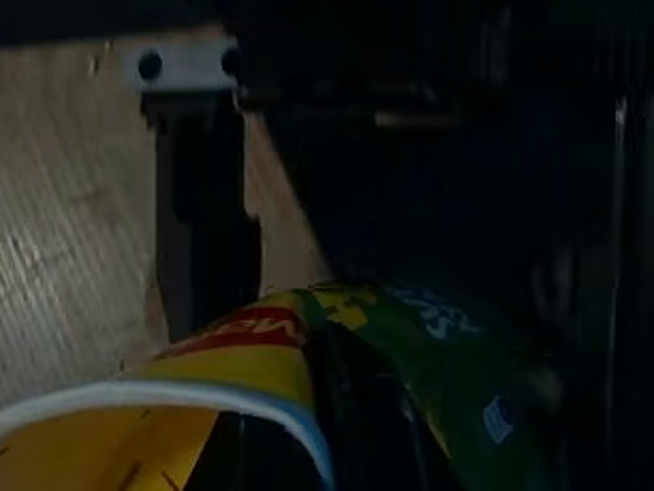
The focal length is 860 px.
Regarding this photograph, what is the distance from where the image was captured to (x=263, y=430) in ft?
0.255

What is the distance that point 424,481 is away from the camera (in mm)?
76

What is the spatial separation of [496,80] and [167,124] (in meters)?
0.074

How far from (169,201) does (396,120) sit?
2.28 inches

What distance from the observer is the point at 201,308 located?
0.182 meters

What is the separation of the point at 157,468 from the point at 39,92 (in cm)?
18.2

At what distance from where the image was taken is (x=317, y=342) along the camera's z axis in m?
0.097

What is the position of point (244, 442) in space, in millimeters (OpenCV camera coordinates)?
(-7, 18, 76)

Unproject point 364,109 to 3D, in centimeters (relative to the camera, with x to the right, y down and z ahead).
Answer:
(0.6, -2.1, 13.6)

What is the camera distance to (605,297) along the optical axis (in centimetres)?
14.3

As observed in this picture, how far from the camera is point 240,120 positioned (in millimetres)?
183

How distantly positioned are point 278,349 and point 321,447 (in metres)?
0.019

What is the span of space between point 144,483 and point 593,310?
77mm

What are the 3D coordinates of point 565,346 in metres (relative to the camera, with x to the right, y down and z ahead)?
(0.040, 0.017, 0.151)

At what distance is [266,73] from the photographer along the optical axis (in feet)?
0.475

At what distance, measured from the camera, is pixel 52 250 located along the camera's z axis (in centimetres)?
26.1

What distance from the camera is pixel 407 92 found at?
0.130 meters
